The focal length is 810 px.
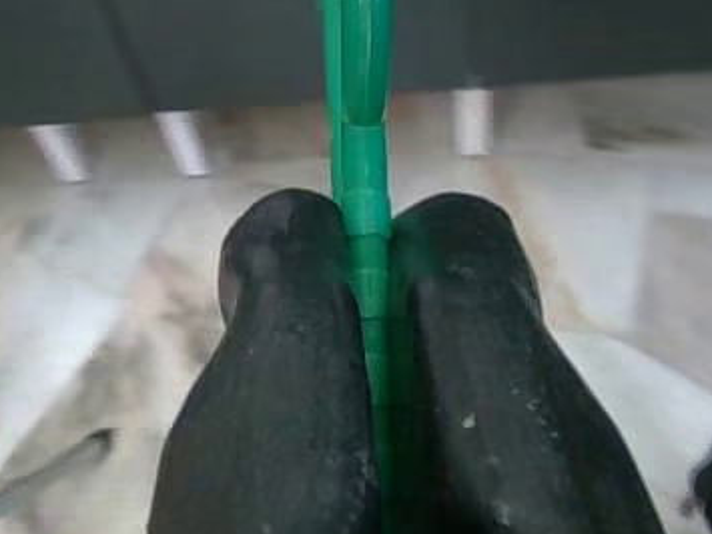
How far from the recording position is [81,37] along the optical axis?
82.6 centimetres

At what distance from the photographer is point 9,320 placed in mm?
1038

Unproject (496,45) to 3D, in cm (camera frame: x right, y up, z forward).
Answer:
(14.4, 22.7, 82.1)

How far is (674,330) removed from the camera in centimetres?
92.0

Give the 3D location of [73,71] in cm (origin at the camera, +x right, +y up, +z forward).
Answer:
(-31.4, 21.6, 86.1)

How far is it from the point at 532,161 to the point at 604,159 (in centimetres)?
9.2

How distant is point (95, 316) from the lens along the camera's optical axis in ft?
3.381

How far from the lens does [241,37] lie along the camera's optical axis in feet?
2.695

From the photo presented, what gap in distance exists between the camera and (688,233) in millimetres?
990

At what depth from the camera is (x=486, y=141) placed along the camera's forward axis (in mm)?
1082

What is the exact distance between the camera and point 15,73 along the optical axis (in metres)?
0.865

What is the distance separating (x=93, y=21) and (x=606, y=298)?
25.60 inches

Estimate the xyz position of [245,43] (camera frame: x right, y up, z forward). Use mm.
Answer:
(-116, 235, 826)

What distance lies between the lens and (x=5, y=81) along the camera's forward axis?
876 mm
